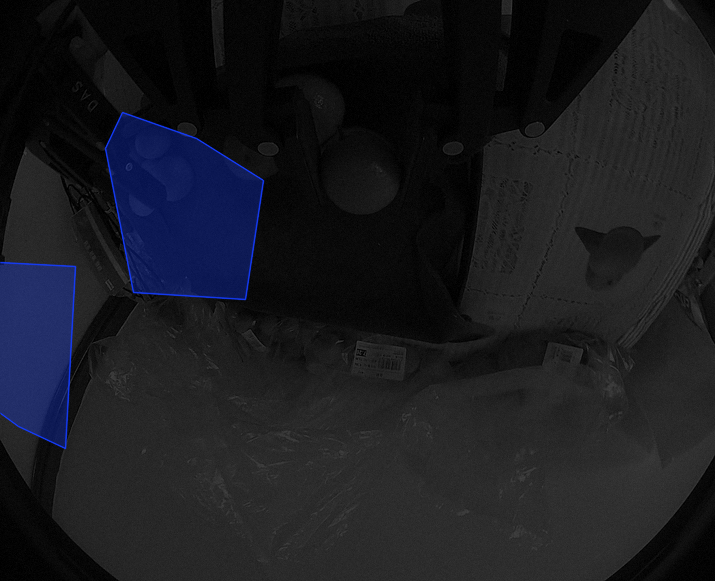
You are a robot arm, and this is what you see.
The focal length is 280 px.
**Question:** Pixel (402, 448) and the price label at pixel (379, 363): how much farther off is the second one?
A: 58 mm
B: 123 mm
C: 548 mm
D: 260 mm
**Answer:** B

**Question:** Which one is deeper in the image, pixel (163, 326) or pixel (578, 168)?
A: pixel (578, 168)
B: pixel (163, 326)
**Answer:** B

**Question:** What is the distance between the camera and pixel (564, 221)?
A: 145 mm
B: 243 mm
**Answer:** A

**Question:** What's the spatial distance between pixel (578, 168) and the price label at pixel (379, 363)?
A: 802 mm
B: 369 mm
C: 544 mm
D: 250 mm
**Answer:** D

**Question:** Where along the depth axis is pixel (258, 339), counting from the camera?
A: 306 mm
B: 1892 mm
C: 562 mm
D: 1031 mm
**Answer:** A

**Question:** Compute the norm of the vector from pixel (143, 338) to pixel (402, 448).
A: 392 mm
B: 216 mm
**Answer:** B

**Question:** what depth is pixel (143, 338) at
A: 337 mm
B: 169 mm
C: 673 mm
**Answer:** B

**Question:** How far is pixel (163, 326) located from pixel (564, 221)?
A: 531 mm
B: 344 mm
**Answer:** B

